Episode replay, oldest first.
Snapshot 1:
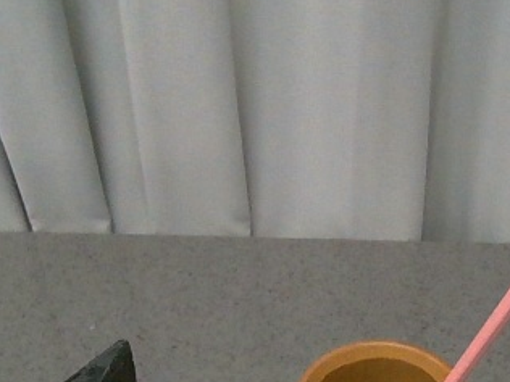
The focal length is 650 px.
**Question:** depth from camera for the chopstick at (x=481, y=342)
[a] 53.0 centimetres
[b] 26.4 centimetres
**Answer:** b

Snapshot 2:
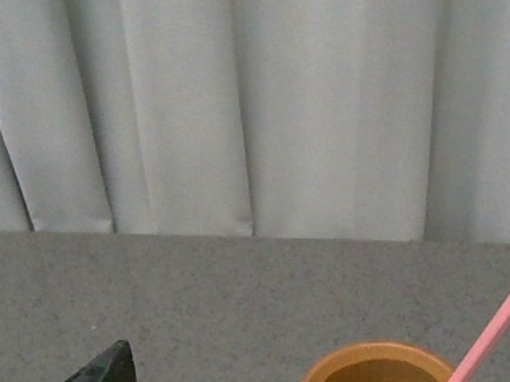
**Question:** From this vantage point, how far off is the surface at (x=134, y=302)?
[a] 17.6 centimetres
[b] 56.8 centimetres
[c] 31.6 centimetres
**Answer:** b

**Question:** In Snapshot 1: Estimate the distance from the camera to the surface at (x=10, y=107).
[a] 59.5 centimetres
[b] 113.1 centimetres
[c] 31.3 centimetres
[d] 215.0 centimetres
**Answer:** a

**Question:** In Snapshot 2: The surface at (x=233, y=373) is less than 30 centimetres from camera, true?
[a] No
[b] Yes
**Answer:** a

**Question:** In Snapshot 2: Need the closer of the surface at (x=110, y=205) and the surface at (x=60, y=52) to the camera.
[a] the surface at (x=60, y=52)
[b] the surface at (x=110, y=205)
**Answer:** a

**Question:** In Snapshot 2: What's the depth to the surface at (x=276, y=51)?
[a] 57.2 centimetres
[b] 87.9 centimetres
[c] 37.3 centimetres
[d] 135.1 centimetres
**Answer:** a

